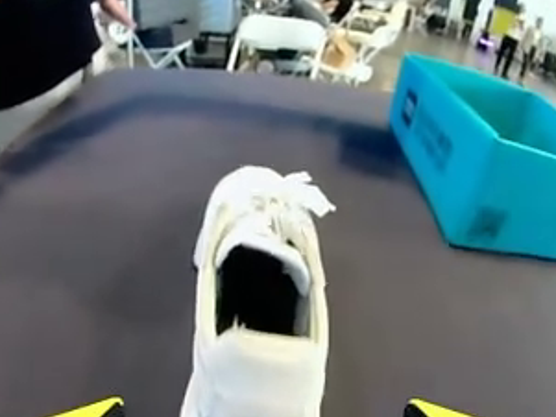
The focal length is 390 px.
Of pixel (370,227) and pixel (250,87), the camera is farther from pixel (250,87).
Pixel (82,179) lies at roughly 17.9 inches from the camera.
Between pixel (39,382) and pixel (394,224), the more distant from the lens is pixel (394,224).
